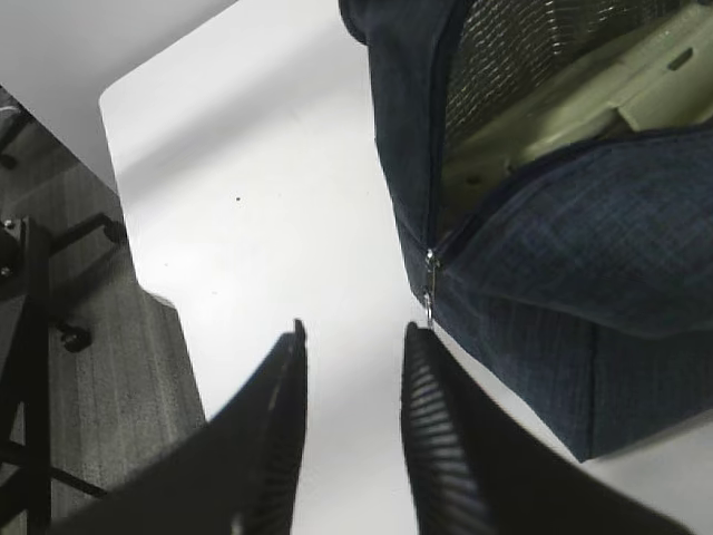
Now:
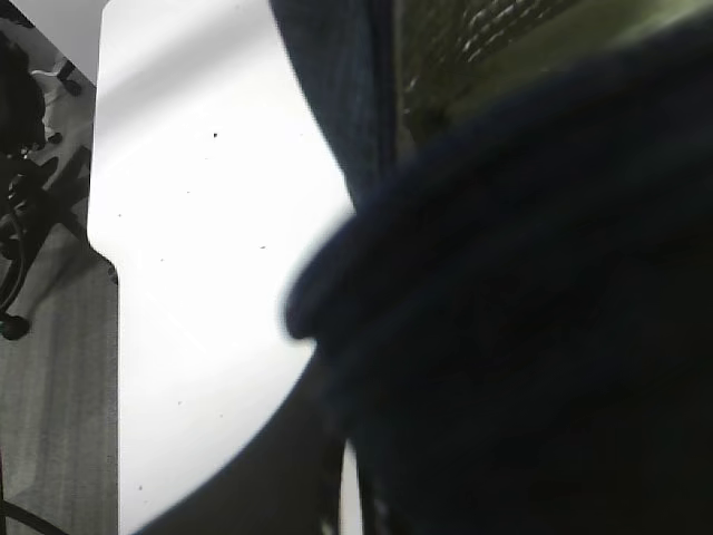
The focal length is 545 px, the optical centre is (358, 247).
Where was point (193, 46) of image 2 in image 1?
[202, 128]
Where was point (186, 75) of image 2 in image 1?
[202, 152]
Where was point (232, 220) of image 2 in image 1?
[271, 260]
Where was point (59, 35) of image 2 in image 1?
[54, 118]
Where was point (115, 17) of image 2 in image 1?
[115, 103]
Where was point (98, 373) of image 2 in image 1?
[58, 444]
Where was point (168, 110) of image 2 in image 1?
[192, 181]
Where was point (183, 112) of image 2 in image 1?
[207, 182]
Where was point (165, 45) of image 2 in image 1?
[174, 128]
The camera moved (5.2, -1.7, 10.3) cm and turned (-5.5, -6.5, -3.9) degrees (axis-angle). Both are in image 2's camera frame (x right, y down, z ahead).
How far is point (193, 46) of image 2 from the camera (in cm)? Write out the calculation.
Match in image 1: (202, 128)
Lens distortion: small
With the camera's turn undone = (202, 128) rotated by (5.5, 6.5, 3.9) degrees = (274, 67)
Disparity in x = 274 - 193 = 81 px
Pixels from centre = 274 - 358 = -84 px
Depth = (focal length · move right - pixels from centre · move ahead) / disparity = (545 · 5.2 - (-84) · 10.3) / 81 = (2834 - (-865.2)) / 81 = 3699.2 / 81 = 45.7 cm
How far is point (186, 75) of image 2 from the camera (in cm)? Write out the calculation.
Match in image 1: (202, 152)
Lens distortion: small
With the camera's turn undone = (202, 152) rotated by (5.5, 6.5, 3.9) degrees = (273, 92)
Disparity in x = 273 - 186 = 87 px
Pixels from centre = 273 - 358 = -85 px
Depth = (focal length · move right - pixels from centre · move ahead) / disparity = (545 · 5.2 - (-85) · 10.3) / 87 = (2834 - (-875.5)) / 87 = 3709.5 / 87 = 42.6 cm
